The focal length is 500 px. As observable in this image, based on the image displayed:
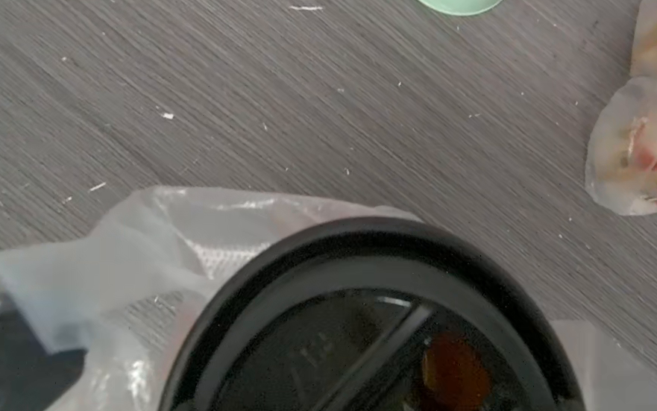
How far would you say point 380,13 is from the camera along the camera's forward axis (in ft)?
1.134

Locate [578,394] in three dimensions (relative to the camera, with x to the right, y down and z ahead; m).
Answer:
(0.048, 0.033, 0.095)

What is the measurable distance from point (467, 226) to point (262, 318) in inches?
10.33

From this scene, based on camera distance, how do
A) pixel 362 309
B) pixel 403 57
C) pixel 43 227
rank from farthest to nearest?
pixel 403 57
pixel 43 227
pixel 362 309

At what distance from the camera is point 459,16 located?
346 millimetres

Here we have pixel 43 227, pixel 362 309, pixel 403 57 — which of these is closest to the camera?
pixel 362 309

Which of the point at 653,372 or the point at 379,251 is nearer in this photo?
the point at 379,251

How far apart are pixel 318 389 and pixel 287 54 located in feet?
0.899

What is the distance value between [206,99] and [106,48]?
0.070 m

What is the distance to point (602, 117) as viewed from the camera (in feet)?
1.088

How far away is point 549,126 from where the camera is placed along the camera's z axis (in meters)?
0.349

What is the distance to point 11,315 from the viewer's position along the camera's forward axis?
4.20 inches

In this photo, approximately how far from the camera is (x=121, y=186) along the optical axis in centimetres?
32.4

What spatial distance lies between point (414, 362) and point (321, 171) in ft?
0.792

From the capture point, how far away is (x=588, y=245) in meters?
0.343

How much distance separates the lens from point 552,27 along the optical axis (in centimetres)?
35.8

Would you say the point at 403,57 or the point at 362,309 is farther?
the point at 403,57

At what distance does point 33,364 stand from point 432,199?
0.862ft

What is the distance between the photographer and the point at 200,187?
32.5 cm

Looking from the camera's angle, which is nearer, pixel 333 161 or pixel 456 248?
pixel 456 248

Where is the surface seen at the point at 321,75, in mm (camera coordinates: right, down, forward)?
(-5, -84, 339)

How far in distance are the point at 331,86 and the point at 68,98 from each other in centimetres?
16.3

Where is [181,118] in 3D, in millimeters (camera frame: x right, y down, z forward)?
(-93, -54, 330)
